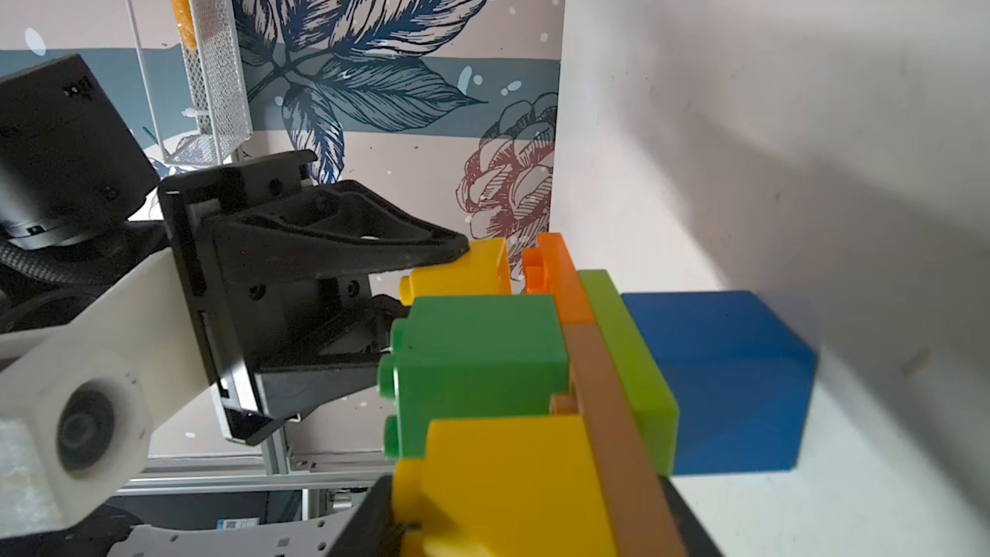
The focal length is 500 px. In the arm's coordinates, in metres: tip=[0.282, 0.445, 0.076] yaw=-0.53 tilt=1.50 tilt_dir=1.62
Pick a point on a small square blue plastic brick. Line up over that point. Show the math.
Small square blue plastic brick: pixel (737, 366)
Where the gripper would land: (845, 505)
Offset right in the picture ≈ 0.003 m
Offset up in the picture ≈ 0.025 m
Picture right, in the arm's axes = (cos(yaw), sin(yaw)) = (cos(-0.53), sin(-0.53)) = (0.863, -0.506)
Picture up, in the arm's axes = (-sin(yaw), cos(yaw)) = (0.506, 0.863)
Move = offset right × picture right + offset up × picture up = 0.003 × (0.863, -0.506) + 0.025 × (0.506, 0.863) = (0.015, 0.020) m
New position = tip + move = (0.282, 0.445) + (0.015, 0.020) = (0.297, 0.465) m
Length of the move = √(0.015² + 0.020²) = 0.025 m
Lined up to begin with (within 0.02 m)? 0.025 ≥ 0.02, so no
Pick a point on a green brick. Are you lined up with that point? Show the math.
Green brick: pixel (648, 394)
Where the gripper would land: (845, 505)
Offset right in the picture ≈ 0.016 m, ignoring height (the point only appears left of the landing spot because of the viewpoint)
Offset up in the picture ≈ 0.016 m
Picture right, in the arm's axes = (cos(yaw), sin(yaw)) = (cos(-0.53), sin(-0.53)) = (0.863, -0.506)
Picture up, in the arm's axes = (-sin(yaw), cos(yaw)) = (0.506, 0.863)
Move = offset right × picture right + offset up × picture up = 0.016 × (0.863, -0.506) + 0.016 × (0.506, 0.863) = (0.022, 0.006) m
New position = tip + move = (0.282, 0.445) + (0.022, 0.006) = (0.304, 0.451) m
Length of the move = √(0.022² + 0.006²) = 0.023 m
Lined up (within 0.02 m)? 0.023 ≥ 0.02, so no
